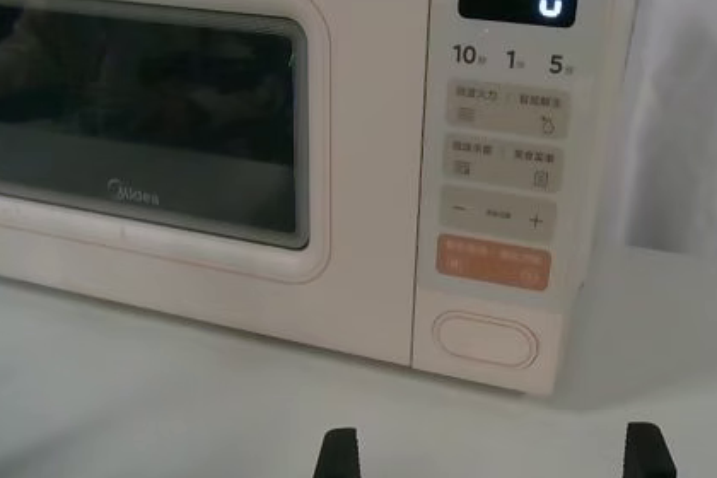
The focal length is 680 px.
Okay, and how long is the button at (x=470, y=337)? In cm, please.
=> 5.6
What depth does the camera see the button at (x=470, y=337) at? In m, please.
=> 0.361
